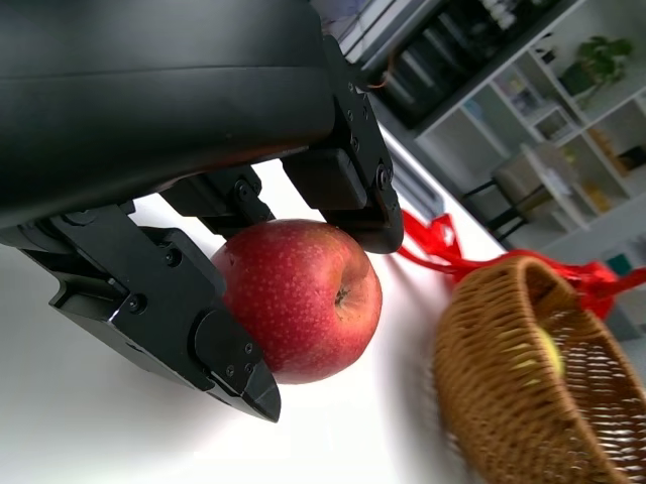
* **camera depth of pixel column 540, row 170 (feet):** 8.0
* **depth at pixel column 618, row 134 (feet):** 10.6
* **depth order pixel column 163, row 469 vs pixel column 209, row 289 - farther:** pixel column 163, row 469
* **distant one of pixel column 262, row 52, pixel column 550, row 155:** pixel column 550, row 155
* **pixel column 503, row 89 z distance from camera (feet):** 10.3
